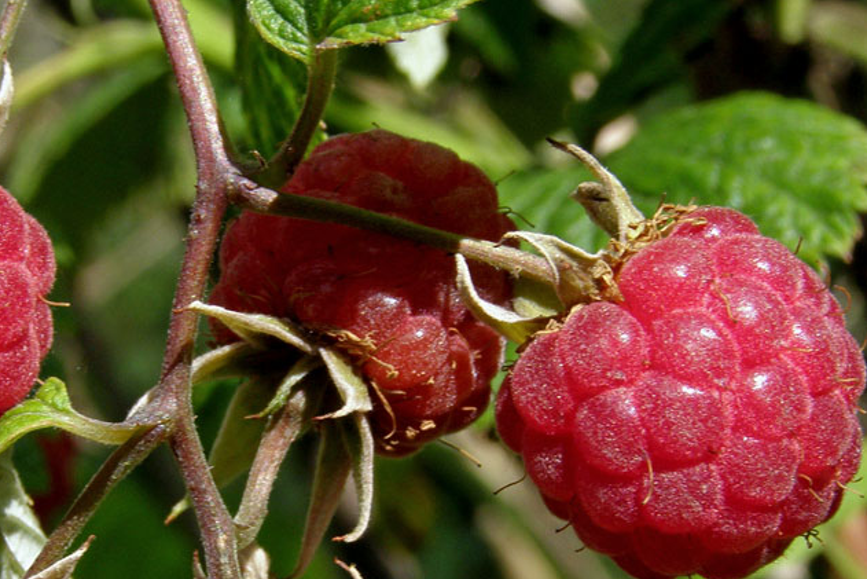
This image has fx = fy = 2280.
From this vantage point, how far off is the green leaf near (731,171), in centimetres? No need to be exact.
13cm

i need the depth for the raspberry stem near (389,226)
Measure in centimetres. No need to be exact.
10cm

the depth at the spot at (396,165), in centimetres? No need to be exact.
11cm

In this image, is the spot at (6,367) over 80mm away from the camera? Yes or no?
yes

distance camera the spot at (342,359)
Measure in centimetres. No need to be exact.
11cm

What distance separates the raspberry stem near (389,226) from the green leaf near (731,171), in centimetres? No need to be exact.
3cm

